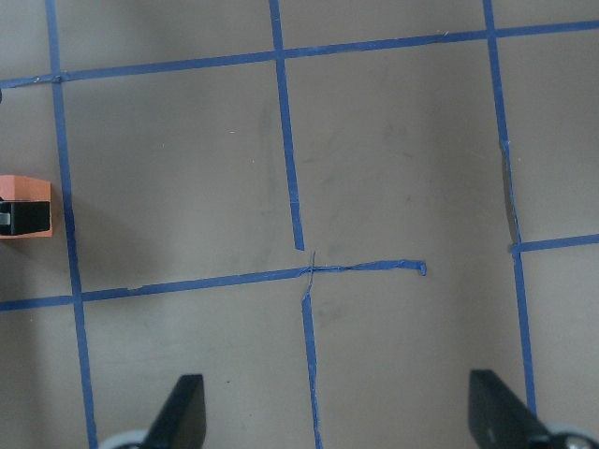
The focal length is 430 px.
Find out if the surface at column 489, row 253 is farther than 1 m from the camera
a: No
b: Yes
a

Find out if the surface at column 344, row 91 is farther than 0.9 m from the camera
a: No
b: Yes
a

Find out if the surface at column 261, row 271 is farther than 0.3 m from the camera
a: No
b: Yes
b

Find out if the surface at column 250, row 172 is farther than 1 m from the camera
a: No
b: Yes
a

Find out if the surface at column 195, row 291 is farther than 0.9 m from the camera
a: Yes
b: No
b

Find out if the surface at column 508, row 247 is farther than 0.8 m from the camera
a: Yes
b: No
b

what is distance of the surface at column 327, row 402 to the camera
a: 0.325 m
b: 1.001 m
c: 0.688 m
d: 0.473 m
d

